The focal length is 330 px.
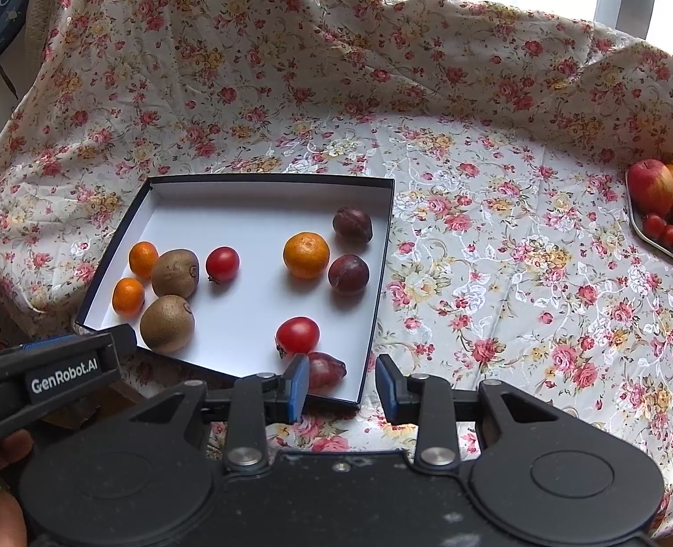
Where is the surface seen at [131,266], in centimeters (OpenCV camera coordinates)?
(-23.0, -0.9, 32.0)

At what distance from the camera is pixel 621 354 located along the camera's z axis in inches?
8.70

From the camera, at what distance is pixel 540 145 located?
0.37 meters

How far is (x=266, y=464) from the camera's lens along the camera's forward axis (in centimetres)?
5.4

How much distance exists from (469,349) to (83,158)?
524mm

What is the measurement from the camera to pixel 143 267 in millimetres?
319

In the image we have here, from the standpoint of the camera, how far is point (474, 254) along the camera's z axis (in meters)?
0.30

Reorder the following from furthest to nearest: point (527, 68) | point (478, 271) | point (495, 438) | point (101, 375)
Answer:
point (527, 68) → point (478, 271) → point (101, 375) → point (495, 438)

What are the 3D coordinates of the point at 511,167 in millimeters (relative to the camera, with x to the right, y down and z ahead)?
(216, -132, 353)

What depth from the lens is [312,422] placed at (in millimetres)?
241

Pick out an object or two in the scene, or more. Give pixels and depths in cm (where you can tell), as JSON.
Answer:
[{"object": "apple", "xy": [650, 186]}, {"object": "metal tray", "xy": [637, 227]}, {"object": "floral cloth", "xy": [490, 256], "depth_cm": 29.7}, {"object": "reddish plum", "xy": [328, 369], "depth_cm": 24.1}]

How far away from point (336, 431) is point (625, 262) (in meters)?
0.35

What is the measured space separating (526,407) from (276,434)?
0.713 feet

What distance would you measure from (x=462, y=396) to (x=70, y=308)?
0.47 metres

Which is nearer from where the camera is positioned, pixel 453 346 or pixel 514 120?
pixel 453 346

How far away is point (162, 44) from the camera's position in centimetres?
33.1

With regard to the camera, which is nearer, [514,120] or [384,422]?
[384,422]

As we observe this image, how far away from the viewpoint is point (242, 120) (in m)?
0.43
